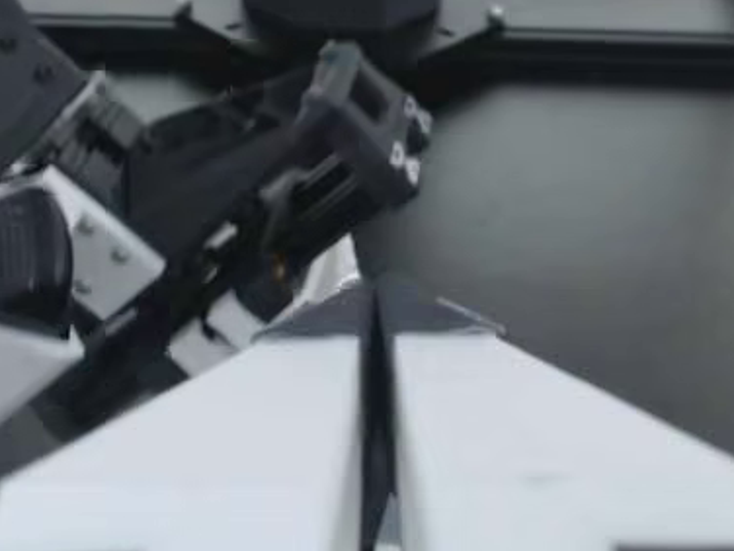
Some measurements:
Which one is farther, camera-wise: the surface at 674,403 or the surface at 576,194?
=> the surface at 576,194
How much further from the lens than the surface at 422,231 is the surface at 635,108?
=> around 10.1 centimetres
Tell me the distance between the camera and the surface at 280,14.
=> around 73.5 centimetres
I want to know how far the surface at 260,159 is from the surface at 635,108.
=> around 43.9 centimetres
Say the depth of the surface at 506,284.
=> around 57.8 centimetres
